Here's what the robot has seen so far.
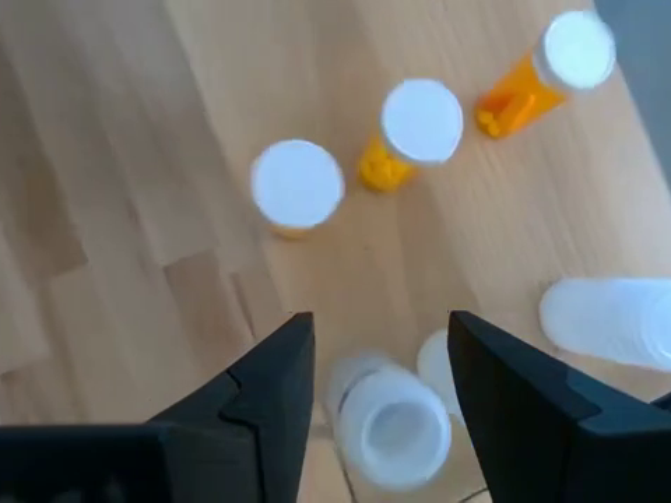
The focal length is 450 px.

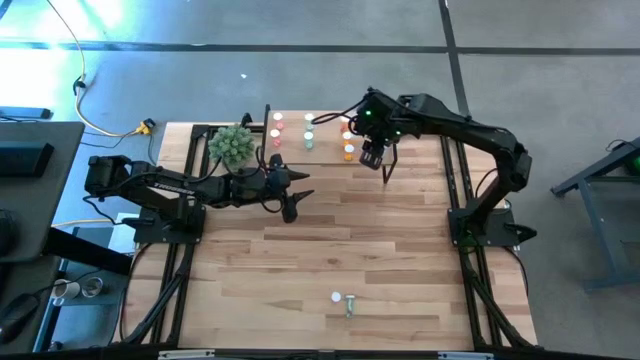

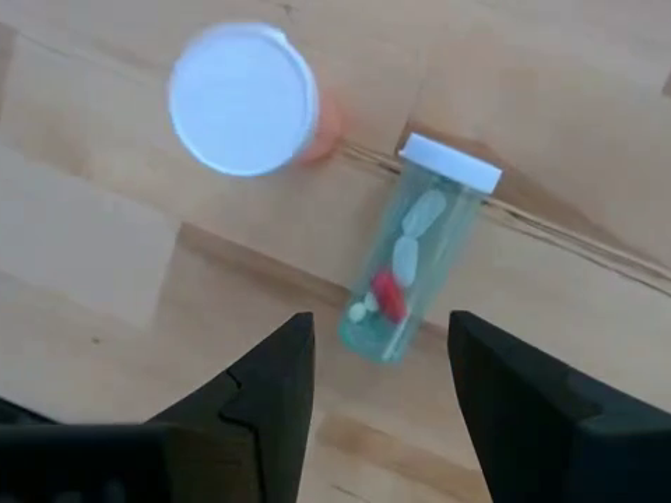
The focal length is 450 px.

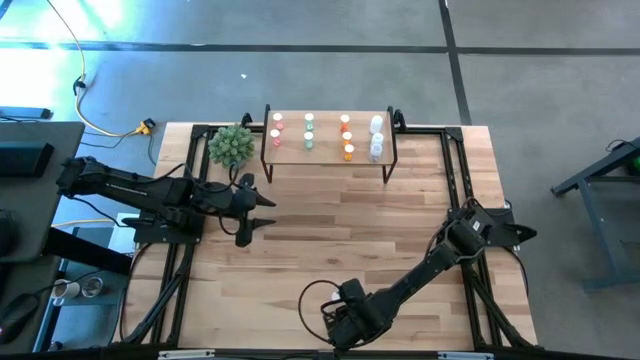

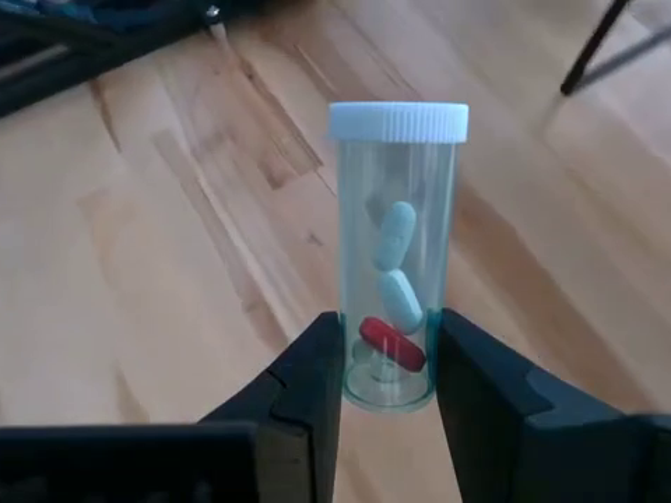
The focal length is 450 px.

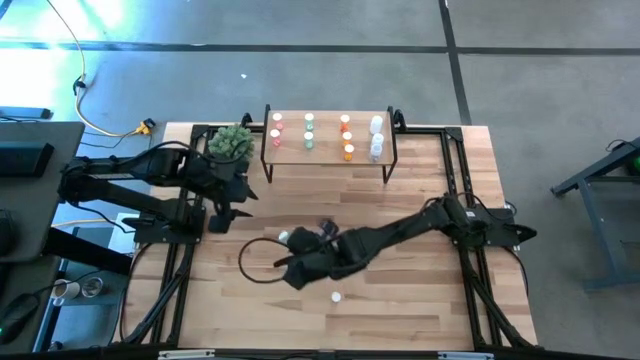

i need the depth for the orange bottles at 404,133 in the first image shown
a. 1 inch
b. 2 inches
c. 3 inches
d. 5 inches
d

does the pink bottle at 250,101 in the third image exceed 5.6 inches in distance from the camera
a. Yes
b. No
b

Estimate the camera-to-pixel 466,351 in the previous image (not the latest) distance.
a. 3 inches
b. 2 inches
a

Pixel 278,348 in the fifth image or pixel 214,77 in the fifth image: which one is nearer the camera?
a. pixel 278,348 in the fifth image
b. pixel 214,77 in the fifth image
a

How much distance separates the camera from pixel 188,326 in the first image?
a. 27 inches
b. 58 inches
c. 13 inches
c

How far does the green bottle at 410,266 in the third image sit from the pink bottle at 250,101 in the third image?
3 inches

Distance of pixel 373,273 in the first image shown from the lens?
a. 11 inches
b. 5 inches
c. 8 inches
c

